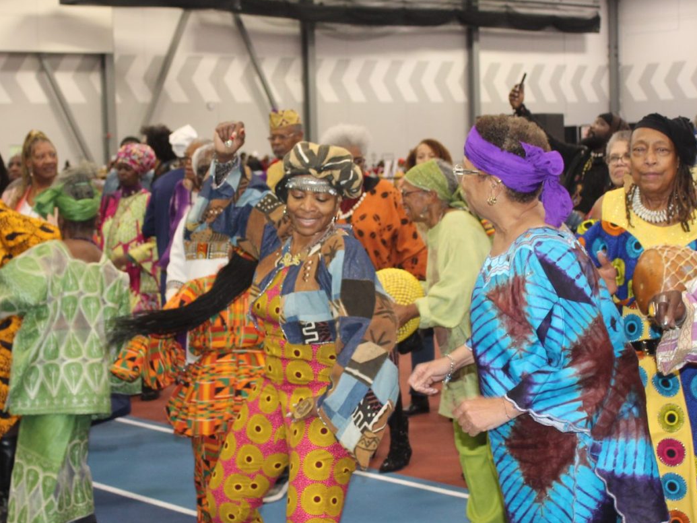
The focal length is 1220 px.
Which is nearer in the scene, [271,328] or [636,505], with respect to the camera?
[636,505]

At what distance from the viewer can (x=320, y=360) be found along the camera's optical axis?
13.5ft

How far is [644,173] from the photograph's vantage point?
431 centimetres

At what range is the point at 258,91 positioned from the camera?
77.1 ft

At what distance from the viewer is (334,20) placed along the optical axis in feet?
75.0

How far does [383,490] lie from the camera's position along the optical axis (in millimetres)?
6749

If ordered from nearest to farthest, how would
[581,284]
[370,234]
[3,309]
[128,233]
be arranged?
[581,284], [3,309], [370,234], [128,233]

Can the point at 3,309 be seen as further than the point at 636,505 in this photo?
Yes

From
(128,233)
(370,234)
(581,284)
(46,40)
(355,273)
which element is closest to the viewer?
(581,284)

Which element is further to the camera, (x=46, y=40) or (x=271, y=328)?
(x=46, y=40)

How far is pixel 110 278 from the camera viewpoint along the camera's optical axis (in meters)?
5.47

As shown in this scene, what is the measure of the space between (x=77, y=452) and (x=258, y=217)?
4.72 feet

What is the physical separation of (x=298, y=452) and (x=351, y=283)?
1.91 ft

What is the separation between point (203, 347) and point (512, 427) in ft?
5.84

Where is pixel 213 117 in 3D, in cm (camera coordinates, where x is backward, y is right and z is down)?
(-2284, -253, -269)

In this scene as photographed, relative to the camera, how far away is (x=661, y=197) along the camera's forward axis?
4.33m

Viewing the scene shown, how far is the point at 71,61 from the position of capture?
21387mm

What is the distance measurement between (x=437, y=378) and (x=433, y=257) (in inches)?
97.6

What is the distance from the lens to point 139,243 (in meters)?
9.11

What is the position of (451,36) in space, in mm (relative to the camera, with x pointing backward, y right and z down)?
(-26133, 2188, -4776)

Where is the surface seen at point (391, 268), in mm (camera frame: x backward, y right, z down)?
(-6492, 228, 38)

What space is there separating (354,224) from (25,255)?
2.41m

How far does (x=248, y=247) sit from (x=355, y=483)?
8.03ft
